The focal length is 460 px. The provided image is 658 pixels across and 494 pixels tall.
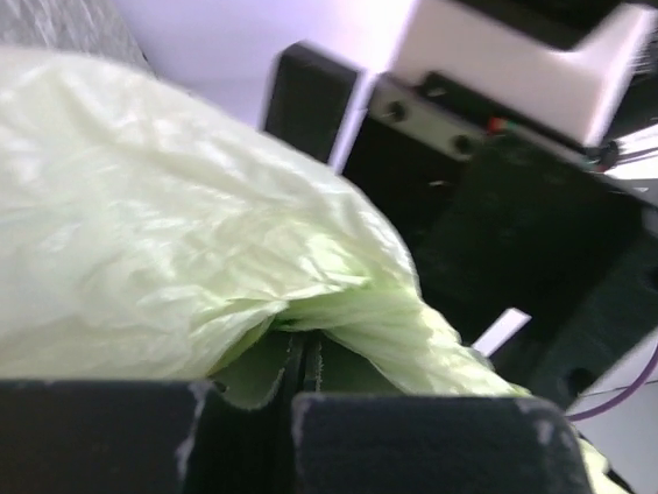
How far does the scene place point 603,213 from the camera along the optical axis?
0.113 m

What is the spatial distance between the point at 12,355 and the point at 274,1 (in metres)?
0.563

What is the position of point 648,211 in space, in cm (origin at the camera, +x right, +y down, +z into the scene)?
(7.5, -0.8, 10.6)

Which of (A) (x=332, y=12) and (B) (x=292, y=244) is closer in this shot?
(B) (x=292, y=244)

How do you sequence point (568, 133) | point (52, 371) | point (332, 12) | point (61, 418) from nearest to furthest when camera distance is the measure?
point (61, 418), point (52, 371), point (568, 133), point (332, 12)

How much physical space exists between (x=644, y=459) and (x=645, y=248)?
2.726 metres

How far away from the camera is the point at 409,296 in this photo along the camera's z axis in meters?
0.097

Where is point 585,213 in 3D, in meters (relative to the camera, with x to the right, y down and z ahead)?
(0.065, -0.008, 0.115)

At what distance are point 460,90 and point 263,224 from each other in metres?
0.065

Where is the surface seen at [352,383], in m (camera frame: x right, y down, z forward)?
(0.004, 0.024, 0.080)

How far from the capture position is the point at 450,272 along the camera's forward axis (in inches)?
5.67

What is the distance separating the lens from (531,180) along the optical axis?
11.6cm

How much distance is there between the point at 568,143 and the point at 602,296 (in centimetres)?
4.0

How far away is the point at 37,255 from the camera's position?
9.8cm

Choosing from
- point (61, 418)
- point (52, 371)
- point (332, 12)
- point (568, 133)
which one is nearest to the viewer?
point (61, 418)

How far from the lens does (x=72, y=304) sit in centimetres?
9.3

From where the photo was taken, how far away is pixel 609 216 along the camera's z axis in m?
0.113

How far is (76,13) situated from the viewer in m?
0.397

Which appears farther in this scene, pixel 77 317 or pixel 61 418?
pixel 77 317

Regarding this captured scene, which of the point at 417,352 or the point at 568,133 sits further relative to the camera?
the point at 568,133

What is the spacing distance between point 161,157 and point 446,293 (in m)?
0.095

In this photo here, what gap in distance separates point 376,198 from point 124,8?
53.1 centimetres

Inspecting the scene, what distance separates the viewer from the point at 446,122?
125 mm
